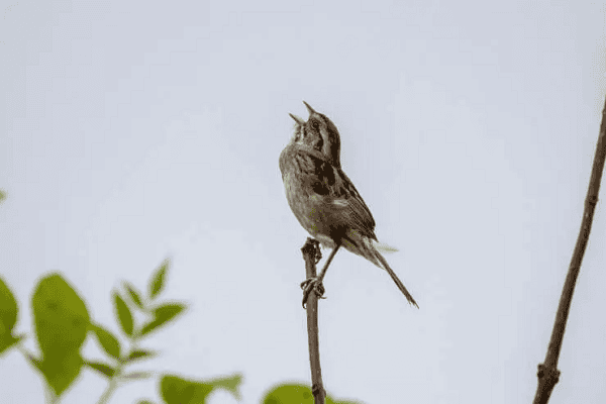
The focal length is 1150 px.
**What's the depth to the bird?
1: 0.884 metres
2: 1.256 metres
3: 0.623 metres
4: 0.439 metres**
3

